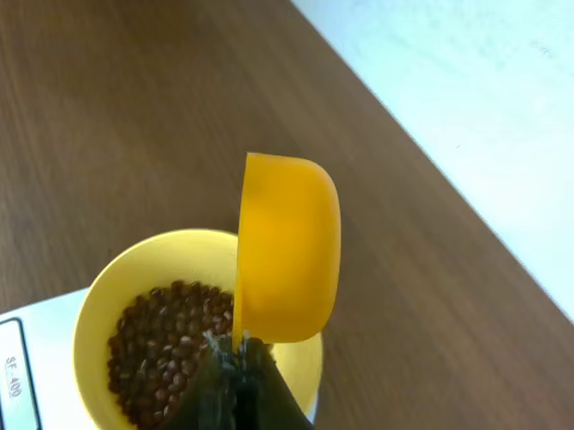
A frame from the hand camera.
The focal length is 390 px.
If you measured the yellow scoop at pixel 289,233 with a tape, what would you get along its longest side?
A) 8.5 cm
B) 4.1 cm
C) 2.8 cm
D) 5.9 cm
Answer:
D)
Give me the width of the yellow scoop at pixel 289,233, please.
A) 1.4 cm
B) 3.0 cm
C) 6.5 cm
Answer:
B)
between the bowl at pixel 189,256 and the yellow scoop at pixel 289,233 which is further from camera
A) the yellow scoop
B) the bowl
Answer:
B)
